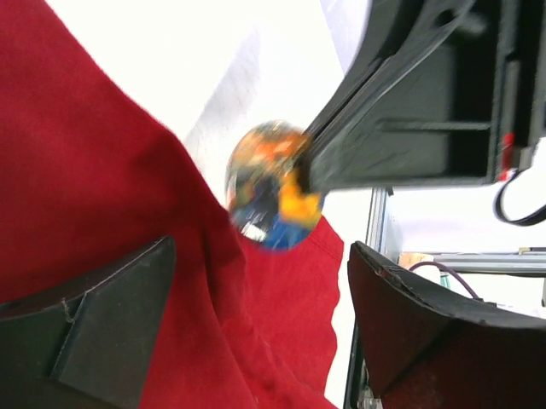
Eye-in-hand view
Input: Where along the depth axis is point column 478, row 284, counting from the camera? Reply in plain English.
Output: The depth of point column 478, row 284 is 0.68 meters.
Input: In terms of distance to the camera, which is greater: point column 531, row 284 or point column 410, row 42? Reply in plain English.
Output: From the camera's viewpoint, the farther of point column 531, row 284 and point column 410, row 42 is point column 531, row 284.
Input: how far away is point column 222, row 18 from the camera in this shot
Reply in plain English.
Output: The distance between the lens and point column 222, row 18 is 0.21 meters.
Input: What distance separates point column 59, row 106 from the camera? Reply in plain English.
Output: From the viewpoint of this photo, point column 59, row 106 is 0.11 meters away.
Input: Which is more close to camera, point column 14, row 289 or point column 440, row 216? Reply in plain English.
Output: Between point column 14, row 289 and point column 440, row 216, the one that comes first in depth is point column 14, row 289.
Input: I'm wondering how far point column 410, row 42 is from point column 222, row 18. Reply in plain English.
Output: Point column 222, row 18 and point column 410, row 42 are 0.13 meters apart.
